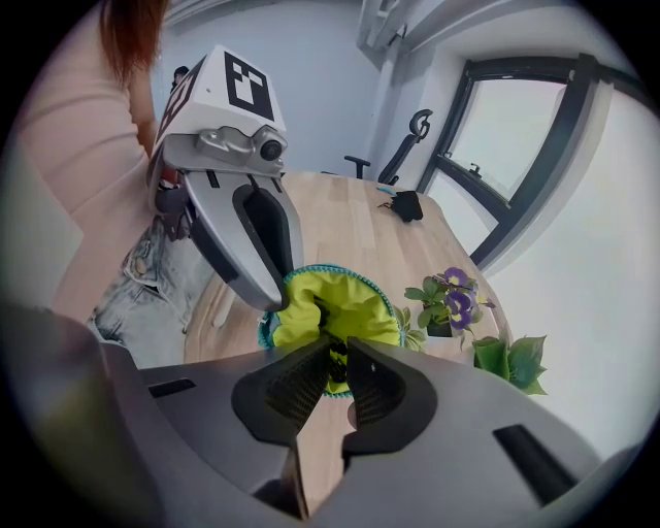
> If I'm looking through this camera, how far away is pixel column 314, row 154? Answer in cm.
163.6cm
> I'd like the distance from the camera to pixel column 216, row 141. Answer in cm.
8.5cm
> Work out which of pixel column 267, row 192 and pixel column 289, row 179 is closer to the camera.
pixel column 267, row 192
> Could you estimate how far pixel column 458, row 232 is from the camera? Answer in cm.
86.6cm
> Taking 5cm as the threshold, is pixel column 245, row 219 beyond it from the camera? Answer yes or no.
yes
